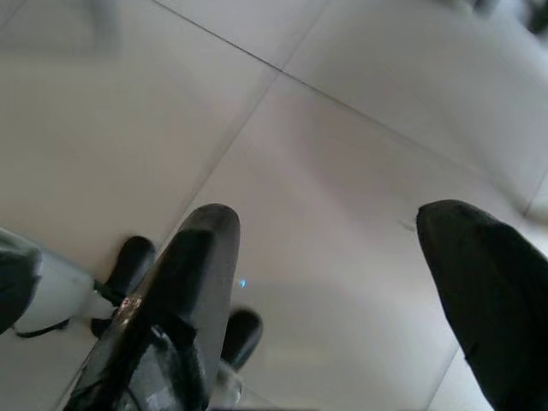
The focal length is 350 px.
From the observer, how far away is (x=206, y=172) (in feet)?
2.243

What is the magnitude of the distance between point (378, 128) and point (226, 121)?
0.324 meters

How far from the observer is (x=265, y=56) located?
73.5 cm

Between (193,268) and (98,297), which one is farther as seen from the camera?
(98,297)

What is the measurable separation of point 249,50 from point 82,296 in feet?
1.873

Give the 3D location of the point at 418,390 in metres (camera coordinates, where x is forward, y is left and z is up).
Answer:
(0.611, -0.260, -0.339)

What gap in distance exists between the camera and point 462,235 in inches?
3.10

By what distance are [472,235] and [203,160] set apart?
0.649 metres

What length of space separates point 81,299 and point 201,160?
1.122 feet

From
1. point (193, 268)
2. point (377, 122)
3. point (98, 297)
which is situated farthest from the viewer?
point (377, 122)

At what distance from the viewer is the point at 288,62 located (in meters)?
0.734

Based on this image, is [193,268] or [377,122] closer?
[193,268]

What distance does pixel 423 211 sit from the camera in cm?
10.3

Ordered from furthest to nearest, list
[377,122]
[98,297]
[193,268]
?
1. [377,122]
2. [98,297]
3. [193,268]

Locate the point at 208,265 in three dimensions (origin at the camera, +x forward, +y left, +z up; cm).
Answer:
(6.9, 1.3, -1.3)

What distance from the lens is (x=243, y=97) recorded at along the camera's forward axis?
717mm

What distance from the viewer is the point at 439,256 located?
0.294 feet

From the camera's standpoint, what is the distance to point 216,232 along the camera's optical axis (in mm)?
78

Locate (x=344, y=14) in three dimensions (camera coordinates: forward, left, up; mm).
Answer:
(792, -165, 431)

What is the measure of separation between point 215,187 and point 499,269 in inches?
24.78

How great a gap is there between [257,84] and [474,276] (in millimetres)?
705

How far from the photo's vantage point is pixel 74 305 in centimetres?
42.6
